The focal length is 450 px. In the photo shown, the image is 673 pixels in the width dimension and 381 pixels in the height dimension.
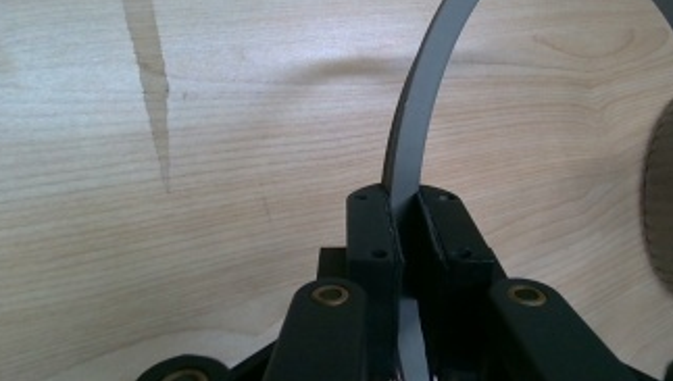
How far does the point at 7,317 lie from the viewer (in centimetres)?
15.1

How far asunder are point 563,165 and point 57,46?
0.844ft

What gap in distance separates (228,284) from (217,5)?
110 mm

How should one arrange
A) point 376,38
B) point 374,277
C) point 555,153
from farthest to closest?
1. point 555,153
2. point 376,38
3. point 374,277

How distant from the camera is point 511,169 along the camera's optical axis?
0.247 metres

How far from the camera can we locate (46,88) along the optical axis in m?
0.156

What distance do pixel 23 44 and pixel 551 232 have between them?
0.264m

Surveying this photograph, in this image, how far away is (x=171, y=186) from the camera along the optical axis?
17.2 centimetres

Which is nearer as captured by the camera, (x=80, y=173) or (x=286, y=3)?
(x=80, y=173)

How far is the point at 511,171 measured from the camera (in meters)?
0.247

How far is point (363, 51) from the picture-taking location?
207mm

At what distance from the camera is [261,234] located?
0.187 metres

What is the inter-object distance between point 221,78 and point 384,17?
83 millimetres

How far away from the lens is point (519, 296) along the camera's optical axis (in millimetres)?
72

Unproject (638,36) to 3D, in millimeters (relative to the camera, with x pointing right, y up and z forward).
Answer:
(206, 105, 297)

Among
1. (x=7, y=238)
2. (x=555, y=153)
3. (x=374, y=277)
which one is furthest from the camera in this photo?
(x=555, y=153)

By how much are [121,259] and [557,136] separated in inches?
9.34

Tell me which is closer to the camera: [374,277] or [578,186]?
[374,277]

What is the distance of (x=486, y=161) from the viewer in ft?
0.783

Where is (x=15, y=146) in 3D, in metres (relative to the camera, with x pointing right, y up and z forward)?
(-0.105, 0.014, 0.152)

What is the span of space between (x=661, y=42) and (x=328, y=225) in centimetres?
28.6

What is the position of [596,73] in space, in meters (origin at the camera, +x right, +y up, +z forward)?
(0.165, 0.074, 0.278)

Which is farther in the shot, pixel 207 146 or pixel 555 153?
pixel 555 153
